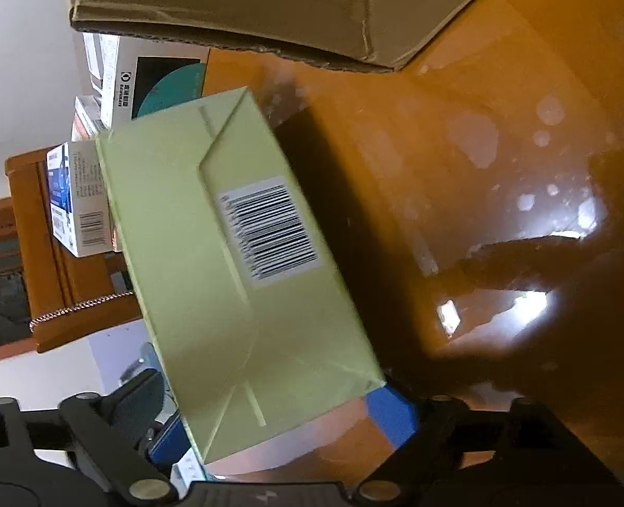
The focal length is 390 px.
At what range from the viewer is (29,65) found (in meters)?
1.052

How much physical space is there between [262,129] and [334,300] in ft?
0.214

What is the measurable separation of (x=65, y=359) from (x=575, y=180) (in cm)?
183.1

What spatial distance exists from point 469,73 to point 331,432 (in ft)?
0.610

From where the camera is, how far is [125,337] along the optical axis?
1.549 m

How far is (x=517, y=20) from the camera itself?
0.092 meters

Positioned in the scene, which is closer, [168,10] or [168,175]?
[168,10]

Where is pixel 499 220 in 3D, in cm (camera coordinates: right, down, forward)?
(6.0, -1.1, 11.5)

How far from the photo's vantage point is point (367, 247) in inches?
6.28

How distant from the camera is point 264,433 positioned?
0.352 ft

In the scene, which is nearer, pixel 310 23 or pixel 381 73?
pixel 310 23

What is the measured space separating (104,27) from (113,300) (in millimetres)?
570

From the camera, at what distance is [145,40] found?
18.8 centimetres

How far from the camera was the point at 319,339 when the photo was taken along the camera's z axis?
11.8 centimetres

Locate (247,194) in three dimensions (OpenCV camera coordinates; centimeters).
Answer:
(-2.1, -2.0, 12.7)

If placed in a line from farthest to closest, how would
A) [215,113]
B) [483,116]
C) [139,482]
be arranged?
[215,113], [483,116], [139,482]

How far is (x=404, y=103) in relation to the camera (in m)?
0.132

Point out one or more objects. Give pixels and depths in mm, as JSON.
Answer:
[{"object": "green box", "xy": [238, 262], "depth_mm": 120}]
